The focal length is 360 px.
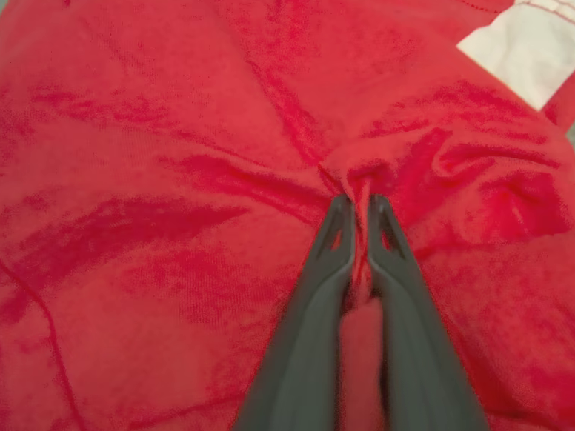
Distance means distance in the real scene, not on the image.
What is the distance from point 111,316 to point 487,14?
17.0 centimetres

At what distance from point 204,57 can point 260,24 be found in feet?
0.09

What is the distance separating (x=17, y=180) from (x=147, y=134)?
0.133 ft

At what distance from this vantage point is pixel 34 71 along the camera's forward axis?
0.417 feet

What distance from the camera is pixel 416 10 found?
0.13 metres

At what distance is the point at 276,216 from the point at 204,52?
2.67 inches

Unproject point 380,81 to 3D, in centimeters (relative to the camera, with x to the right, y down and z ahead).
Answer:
(3.2, -4.6, 11.8)

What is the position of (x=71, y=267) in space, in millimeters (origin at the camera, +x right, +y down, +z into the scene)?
(-60, 15, 113)

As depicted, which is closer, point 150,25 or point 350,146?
point 350,146

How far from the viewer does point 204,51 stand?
13.0cm

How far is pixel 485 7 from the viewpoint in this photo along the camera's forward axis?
13.2 centimetres

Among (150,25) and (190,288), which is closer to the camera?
(190,288)

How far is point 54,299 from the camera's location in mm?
110

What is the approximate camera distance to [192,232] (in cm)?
11.0

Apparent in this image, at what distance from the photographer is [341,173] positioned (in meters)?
0.10

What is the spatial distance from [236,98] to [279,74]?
0.02 meters

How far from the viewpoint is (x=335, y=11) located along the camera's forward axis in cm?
13.4

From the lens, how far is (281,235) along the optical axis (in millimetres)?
104

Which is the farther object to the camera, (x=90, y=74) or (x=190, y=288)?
(x=90, y=74)

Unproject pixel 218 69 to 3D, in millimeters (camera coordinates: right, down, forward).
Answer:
(-24, -51, 128)

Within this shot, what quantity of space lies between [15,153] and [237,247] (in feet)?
0.26
